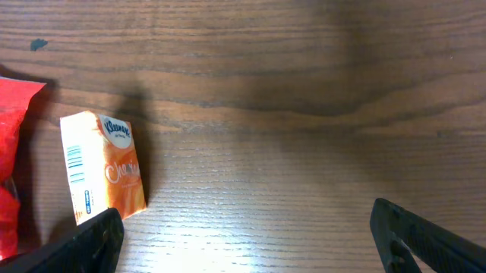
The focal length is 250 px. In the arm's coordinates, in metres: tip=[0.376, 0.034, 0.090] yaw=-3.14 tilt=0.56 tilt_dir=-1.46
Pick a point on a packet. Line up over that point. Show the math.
Packet: at (100, 154)
Spot straight below the gripper: (249, 196)
Error right in the picture ≈ -0.092 m
Error up in the picture ≈ 0.030 m
Picture right, in the arm's axes = (cos(yaw), sin(yaw)) = (cos(-3.14), sin(-3.14)) = (-1.000, -0.002)
Picture up, in the arm's axes = (-sin(yaw), cos(yaw)) = (0.002, -1.000)
Move = error right × picture right + error up × picture up = -0.092 × (-1.000, -0.002) + 0.030 × (0.002, -1.000) = (0.092, -0.030) m
Goal = tip + move = (0.376, 0.034) + (0.092, -0.030) = (0.468, 0.004) m
Length of the move = √(0.092² + (-0.030)²) = 0.097 m
Lined up before the move (within 0.02 m)? 0.097 ≥ 0.02, so no
